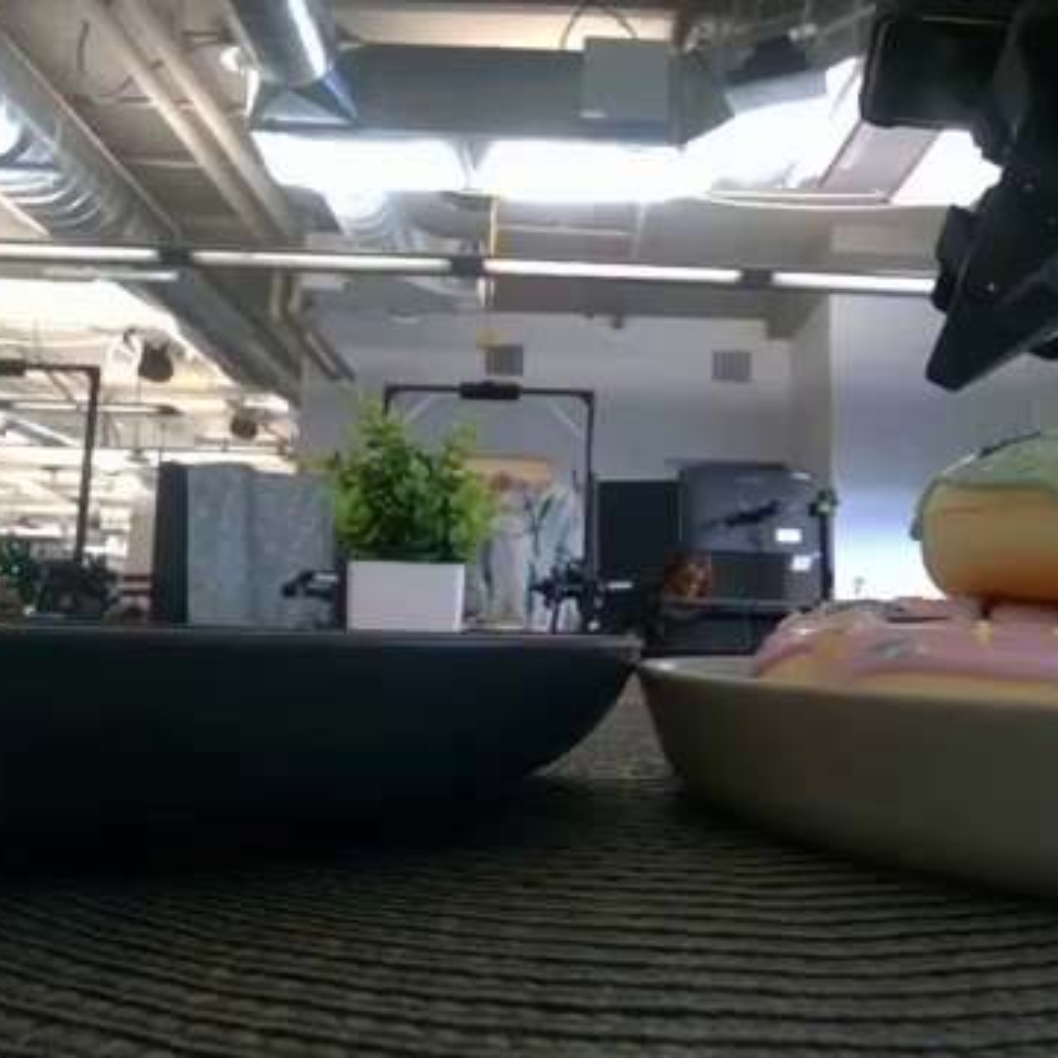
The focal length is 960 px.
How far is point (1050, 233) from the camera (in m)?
0.257
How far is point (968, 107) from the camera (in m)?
0.330
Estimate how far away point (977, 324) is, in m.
0.306
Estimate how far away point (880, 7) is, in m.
0.309
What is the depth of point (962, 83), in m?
0.322
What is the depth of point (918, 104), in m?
0.334
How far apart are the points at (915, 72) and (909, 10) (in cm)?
2.6
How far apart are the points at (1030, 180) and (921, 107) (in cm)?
9.2
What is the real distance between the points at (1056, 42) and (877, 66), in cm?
7.8
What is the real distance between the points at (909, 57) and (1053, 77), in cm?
6.9
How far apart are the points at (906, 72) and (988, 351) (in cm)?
10.3
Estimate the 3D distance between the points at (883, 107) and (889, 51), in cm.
2.3
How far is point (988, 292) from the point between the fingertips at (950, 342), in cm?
2.4
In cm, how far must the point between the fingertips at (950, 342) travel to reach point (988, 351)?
2.8
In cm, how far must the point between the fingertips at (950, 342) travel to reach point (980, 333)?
3.0
